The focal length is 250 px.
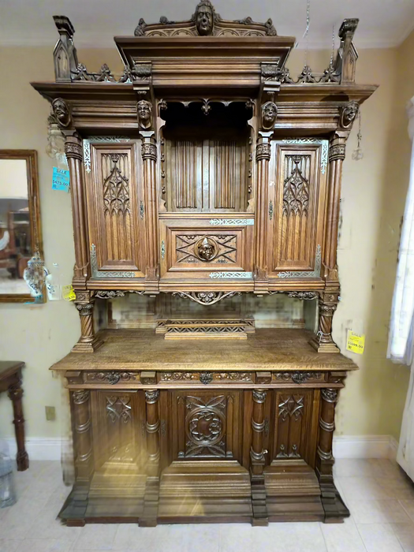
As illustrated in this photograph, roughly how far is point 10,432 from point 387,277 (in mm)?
2963

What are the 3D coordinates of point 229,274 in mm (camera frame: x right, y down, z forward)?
(127, -11, 1375)

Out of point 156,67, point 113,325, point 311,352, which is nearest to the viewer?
point 156,67

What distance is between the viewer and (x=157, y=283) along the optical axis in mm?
1351

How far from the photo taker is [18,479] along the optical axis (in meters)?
1.70

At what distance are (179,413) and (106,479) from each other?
0.57 m

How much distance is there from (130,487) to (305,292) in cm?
150

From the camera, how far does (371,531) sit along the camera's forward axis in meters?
1.37

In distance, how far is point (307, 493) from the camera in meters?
1.42

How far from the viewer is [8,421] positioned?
72.3 inches

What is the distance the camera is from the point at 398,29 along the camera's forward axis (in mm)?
1538

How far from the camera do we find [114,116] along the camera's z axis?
1258 millimetres

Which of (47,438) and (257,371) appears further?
(47,438)

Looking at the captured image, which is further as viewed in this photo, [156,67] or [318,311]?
[318,311]

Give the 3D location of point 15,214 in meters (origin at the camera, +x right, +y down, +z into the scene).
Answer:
(-1.28, -0.41, 1.66)

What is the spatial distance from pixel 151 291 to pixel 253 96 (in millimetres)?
1136

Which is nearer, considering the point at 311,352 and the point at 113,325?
the point at 311,352

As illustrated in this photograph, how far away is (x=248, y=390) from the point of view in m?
1.37

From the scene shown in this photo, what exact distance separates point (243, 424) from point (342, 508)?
2.47 ft

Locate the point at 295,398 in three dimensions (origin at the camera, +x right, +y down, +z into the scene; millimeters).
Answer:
(500, 694, 1404)

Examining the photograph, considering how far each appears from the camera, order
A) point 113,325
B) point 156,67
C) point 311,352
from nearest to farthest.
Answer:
point 156,67
point 311,352
point 113,325

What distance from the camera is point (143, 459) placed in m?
1.42

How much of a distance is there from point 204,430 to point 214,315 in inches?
26.9
